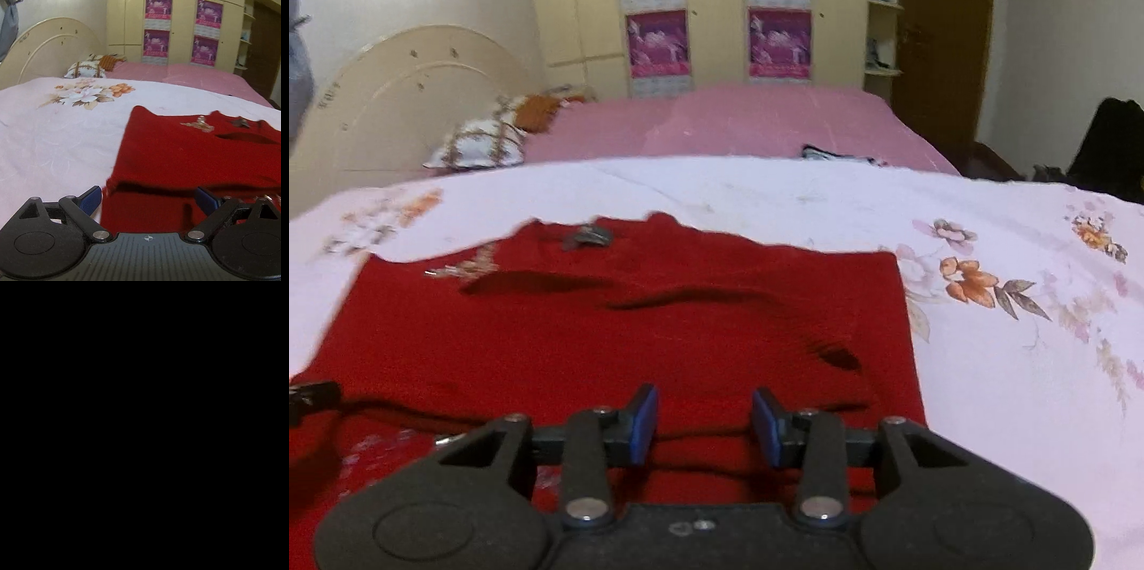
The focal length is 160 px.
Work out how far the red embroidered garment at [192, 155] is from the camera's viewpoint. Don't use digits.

One hundred eighty-five millimetres

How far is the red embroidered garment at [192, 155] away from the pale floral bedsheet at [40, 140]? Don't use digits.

Two hundred eight millimetres

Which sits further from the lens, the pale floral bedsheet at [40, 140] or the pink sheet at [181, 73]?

The pink sheet

